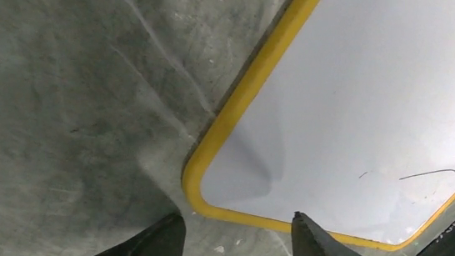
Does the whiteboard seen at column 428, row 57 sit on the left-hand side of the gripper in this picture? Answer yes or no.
no
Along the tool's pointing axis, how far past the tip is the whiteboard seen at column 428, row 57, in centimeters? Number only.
6.1
